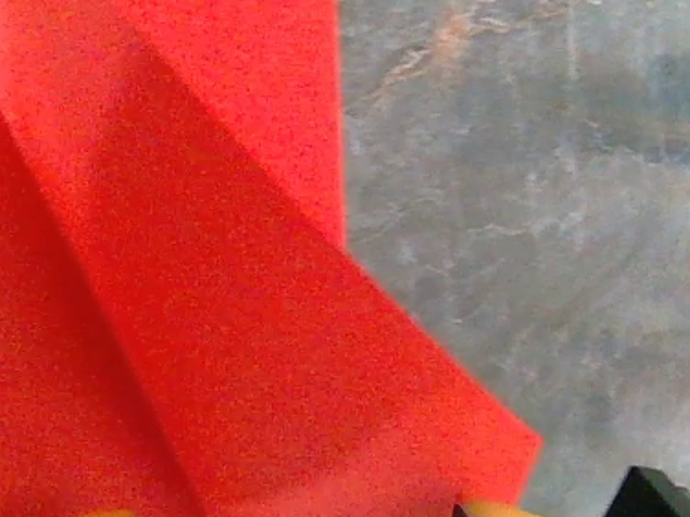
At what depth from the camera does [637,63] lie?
0.805 feet

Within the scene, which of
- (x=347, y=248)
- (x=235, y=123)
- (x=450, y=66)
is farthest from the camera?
(x=450, y=66)

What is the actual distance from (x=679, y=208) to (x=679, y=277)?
30 mm

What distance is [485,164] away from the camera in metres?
0.176

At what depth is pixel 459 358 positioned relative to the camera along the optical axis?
176 mm

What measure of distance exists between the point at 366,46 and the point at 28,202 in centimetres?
7.5

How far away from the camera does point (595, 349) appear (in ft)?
0.793

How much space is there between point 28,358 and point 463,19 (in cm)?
11.9

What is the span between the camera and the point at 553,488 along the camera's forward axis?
227mm

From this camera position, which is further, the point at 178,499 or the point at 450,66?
the point at 450,66

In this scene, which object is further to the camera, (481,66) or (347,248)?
(481,66)

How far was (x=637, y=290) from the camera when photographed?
0.267m

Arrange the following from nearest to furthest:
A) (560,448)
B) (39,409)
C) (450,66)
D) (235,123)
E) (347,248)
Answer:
(39,409) → (235,123) → (347,248) → (450,66) → (560,448)

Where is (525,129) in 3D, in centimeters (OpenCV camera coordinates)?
(4.6, -3.3, 19.0)

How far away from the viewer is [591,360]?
0.240 meters

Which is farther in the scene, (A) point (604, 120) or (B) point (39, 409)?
(A) point (604, 120)

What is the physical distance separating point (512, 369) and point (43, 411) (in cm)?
13.7

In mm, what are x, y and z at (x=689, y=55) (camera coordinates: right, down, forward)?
(130, -77, 285)

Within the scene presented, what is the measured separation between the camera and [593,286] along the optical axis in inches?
9.26

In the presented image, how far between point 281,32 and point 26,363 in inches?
2.63

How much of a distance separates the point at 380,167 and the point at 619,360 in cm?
15.4

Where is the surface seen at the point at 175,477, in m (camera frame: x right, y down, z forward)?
(-0.025, 0.032, 0.104)

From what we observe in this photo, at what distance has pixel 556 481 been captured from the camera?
228mm
